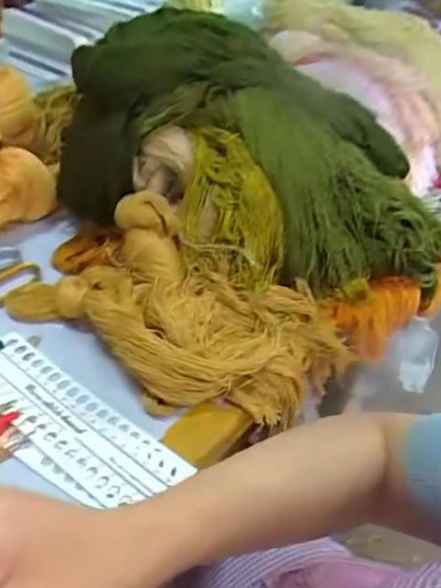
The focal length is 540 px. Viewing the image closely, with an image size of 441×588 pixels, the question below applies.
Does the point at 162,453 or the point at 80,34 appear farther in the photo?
the point at 80,34

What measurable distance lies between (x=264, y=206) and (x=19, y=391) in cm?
31.3

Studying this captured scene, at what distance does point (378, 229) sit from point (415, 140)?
0.312 m

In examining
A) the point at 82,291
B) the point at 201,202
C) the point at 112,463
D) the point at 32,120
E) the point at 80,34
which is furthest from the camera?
the point at 80,34

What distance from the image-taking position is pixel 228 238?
0.610 metres

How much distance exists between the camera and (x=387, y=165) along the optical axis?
773 mm

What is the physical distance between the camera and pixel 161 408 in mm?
493

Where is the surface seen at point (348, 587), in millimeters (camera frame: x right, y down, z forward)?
(119, 273, 490)

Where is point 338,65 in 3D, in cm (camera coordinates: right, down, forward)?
(17.6, -34.1, 83.8)

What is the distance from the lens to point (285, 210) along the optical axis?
59.5cm

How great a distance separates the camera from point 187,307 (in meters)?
0.532

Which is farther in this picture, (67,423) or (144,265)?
(144,265)

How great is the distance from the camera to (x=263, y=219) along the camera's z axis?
597 millimetres

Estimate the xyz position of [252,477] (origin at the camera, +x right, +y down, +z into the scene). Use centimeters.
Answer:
(1.9, 10.8, 31.0)

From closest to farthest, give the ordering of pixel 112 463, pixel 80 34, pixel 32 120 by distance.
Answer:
1. pixel 112 463
2. pixel 32 120
3. pixel 80 34

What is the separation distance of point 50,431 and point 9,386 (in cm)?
7.0

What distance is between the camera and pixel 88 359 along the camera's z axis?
55.2 centimetres

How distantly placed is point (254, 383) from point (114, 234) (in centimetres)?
26.8

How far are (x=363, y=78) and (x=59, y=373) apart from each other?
0.655 metres

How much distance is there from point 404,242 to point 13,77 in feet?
1.641

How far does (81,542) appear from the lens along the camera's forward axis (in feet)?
0.709

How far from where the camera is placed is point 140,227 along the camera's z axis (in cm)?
60.9
